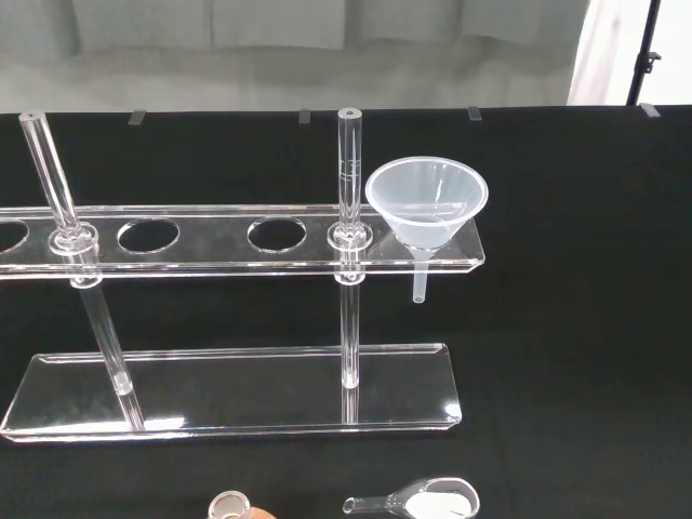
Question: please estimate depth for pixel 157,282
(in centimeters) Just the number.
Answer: 74

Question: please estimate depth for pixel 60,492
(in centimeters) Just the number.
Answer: 54

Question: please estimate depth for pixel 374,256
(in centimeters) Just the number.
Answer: 49

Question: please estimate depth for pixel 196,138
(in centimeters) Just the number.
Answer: 98

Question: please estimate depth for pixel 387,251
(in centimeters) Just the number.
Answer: 49

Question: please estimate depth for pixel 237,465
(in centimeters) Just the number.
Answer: 56

